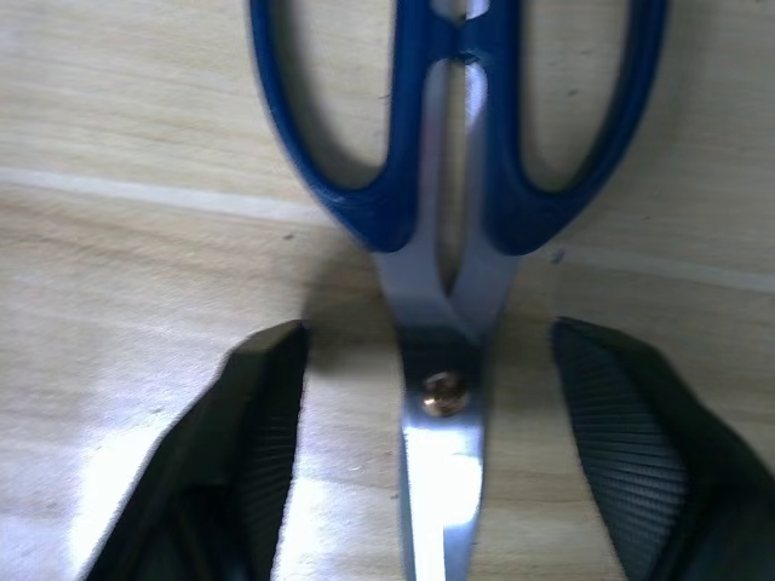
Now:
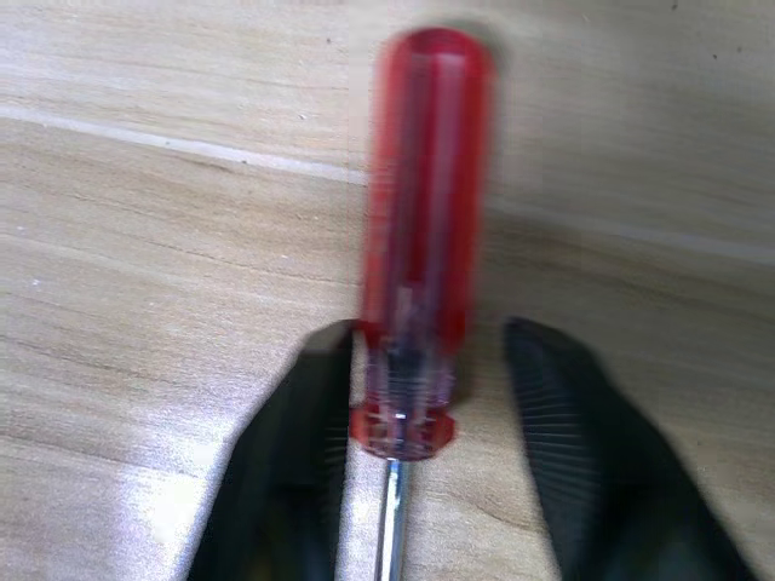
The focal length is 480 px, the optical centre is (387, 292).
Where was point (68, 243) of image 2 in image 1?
out of view
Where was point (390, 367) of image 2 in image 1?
moved
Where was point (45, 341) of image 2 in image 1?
out of view
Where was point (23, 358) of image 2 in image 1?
out of view
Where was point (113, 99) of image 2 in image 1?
out of view
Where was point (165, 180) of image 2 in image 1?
out of view
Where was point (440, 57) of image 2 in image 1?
out of view
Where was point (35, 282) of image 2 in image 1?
out of view
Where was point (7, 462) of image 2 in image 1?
out of view
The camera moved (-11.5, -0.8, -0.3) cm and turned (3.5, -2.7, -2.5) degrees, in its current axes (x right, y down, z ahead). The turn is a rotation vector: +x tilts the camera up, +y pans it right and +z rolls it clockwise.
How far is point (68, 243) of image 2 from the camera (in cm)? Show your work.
In image 1: out of view, so can't triangulate
Estimated depth ~ 11.8 cm
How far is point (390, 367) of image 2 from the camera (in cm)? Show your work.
In image 1: it moved, so can't triangulate
Estimated depth ~ 10.5 cm
